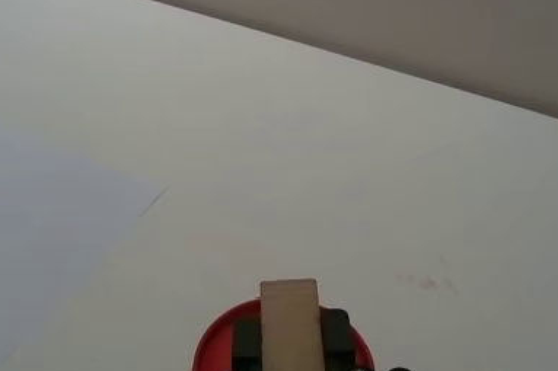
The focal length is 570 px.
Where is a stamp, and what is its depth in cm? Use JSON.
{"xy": [292, 362], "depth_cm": 15.1}
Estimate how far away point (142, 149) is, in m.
0.304
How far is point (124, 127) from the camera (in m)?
0.316
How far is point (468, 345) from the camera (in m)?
0.229
